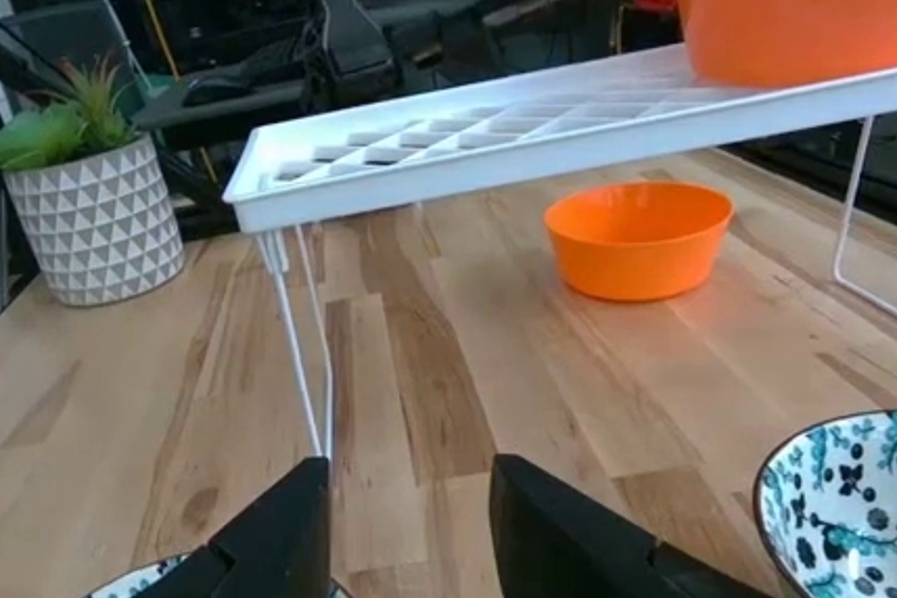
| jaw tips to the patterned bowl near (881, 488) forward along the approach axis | 11 centimeters. |
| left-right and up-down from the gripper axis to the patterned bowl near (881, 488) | Right: 17 centimeters and down: 7 centimeters. |
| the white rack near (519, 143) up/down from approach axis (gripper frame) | Up: 5 centimeters. |
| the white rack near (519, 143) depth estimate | 25 centimeters. |
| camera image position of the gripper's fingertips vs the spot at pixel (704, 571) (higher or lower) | Higher. |
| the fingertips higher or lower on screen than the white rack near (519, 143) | Lower. |
